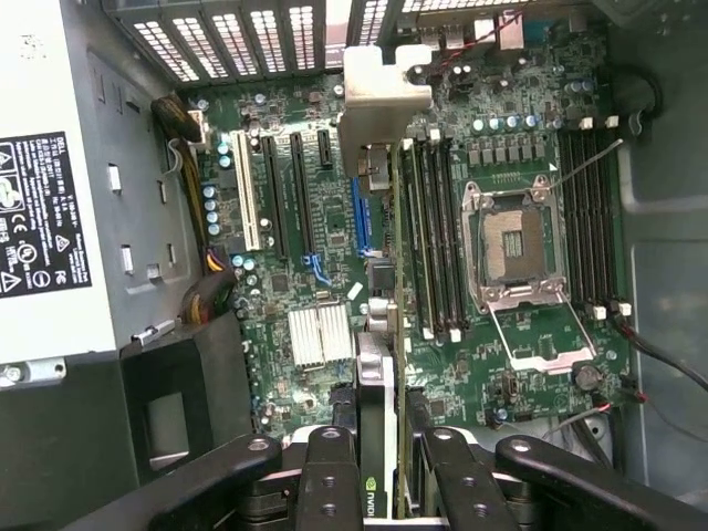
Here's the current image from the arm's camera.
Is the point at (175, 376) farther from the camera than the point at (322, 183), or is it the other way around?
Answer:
point at (322, 183)
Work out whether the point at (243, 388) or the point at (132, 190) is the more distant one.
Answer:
point at (243, 388)
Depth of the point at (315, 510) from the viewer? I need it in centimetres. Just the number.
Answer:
7.4
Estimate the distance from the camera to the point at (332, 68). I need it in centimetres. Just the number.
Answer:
31.2
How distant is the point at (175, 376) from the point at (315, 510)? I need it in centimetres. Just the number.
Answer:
15.2
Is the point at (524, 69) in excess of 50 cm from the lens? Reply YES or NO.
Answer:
NO.
